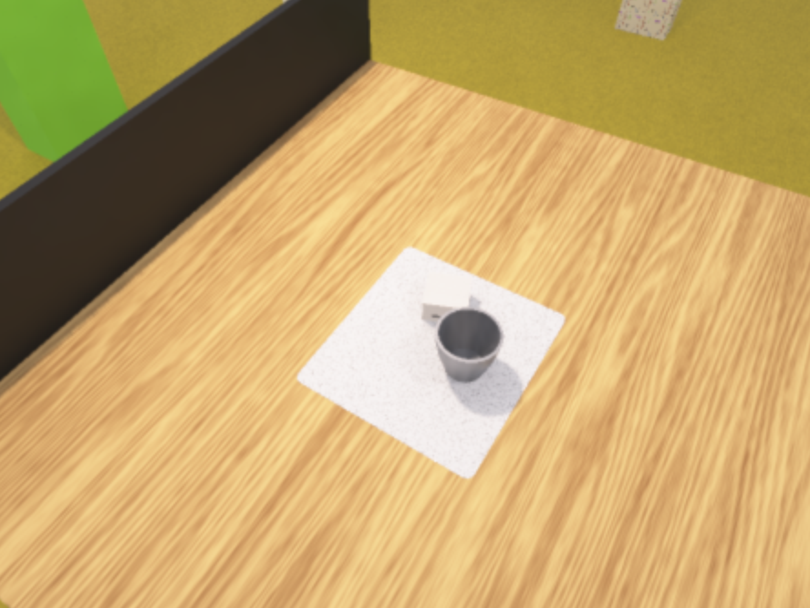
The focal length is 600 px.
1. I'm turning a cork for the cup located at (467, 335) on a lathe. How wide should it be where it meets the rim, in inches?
Around 3.4 inches
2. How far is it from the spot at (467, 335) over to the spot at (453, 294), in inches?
Around 2.8 inches
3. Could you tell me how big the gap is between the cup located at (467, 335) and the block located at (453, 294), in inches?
Around 1.2 inches
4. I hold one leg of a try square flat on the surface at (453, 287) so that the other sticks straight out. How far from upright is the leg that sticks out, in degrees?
Around 0°
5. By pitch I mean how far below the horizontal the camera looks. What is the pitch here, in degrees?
Around 51°
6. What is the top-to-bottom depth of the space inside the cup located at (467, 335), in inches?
Around 3.0 inches
